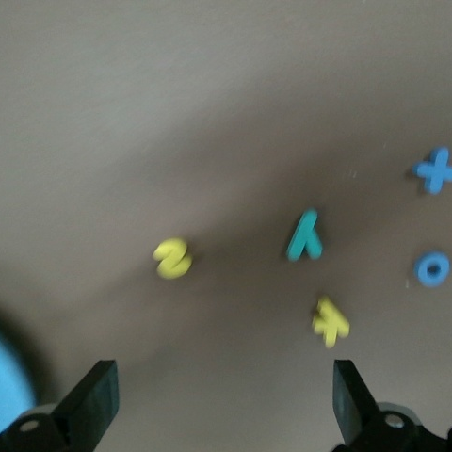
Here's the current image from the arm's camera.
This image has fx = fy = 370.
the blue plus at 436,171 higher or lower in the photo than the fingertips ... Higher.
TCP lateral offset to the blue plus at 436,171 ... 14 cm to the right.
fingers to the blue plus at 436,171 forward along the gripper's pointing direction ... 9 cm.
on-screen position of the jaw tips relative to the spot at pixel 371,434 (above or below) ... Above.
